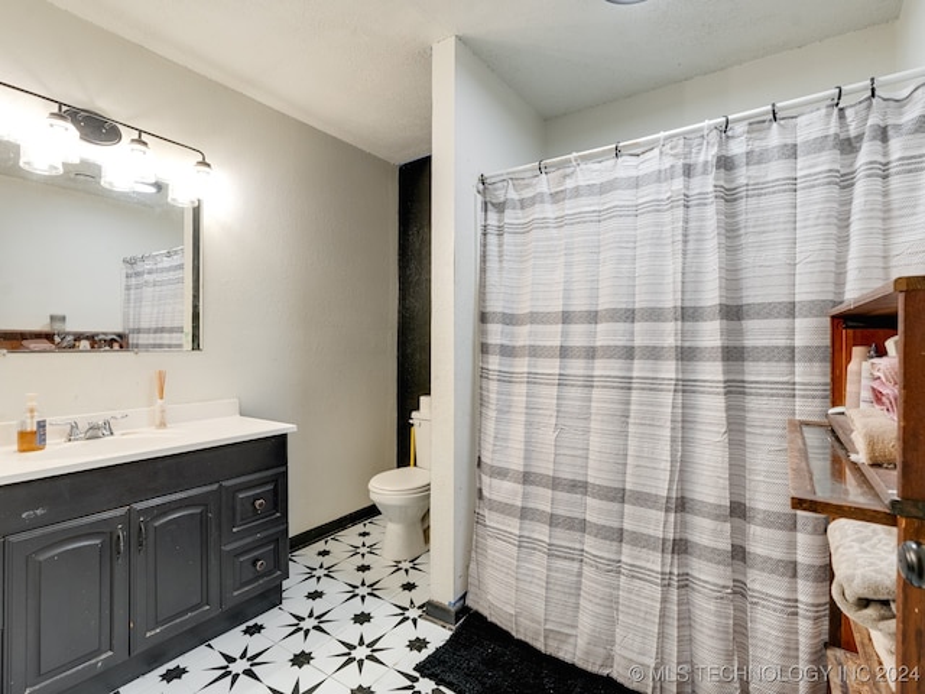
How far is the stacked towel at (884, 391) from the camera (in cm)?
80.9
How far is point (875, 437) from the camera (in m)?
0.646
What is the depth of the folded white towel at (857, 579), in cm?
60.8
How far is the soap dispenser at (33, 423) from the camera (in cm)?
156.1
